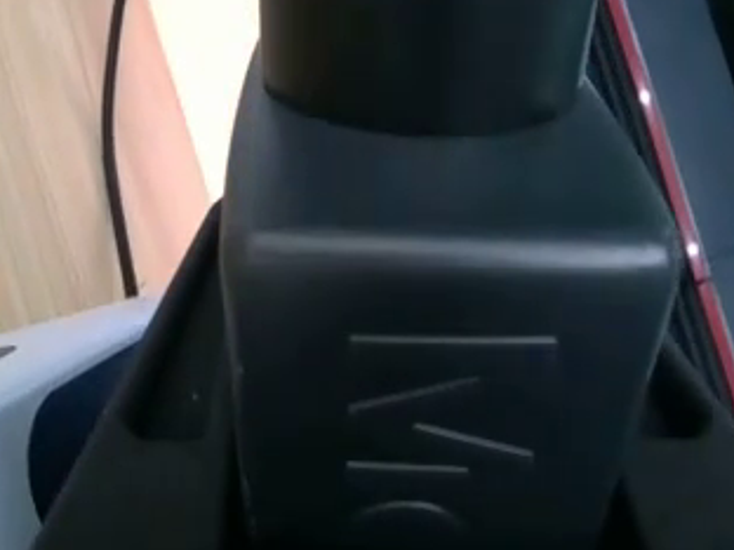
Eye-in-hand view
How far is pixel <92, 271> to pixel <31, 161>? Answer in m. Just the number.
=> 0.040
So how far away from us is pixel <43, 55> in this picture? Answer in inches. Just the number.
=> 10.3
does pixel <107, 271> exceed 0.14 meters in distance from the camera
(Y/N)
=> Y
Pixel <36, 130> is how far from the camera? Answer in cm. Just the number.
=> 23.6
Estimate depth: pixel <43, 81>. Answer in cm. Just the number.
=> 25.4
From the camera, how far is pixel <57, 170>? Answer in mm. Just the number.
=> 242
